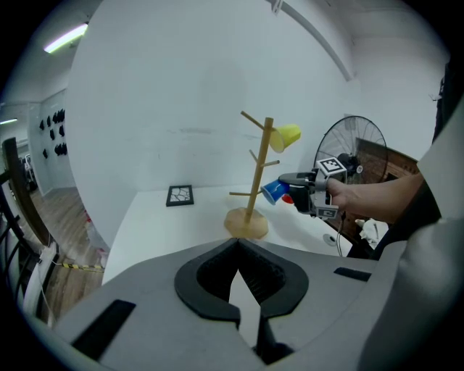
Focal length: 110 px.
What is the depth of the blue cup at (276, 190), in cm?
31.8
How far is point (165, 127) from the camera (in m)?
0.394
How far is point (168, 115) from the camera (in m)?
0.376
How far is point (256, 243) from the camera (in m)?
0.094
